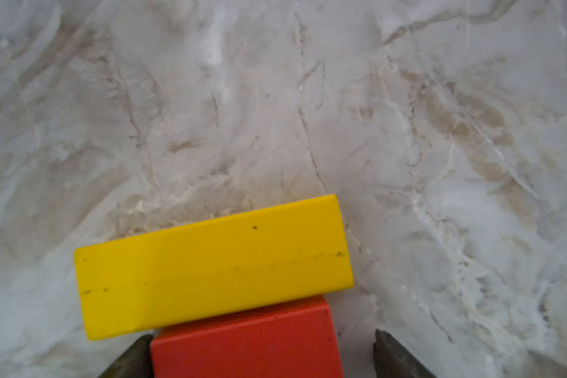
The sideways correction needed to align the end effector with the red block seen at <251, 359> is 0.4 cm left.
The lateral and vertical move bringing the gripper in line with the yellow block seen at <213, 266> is 1.7 cm left and 3.2 cm up.
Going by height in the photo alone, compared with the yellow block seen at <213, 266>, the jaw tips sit lower.
